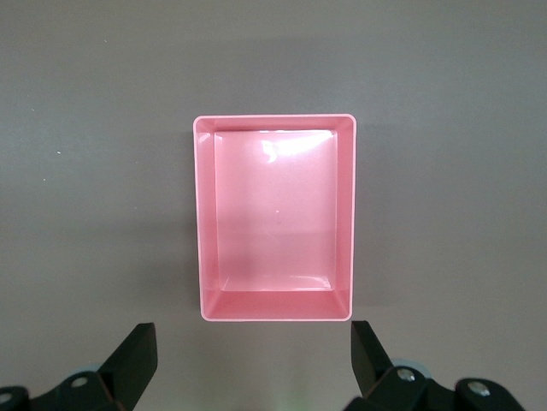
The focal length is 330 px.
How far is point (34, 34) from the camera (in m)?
0.570
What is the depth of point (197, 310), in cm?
63.2
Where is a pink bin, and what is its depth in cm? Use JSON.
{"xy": [276, 175], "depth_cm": 59.5}
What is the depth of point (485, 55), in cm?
55.9
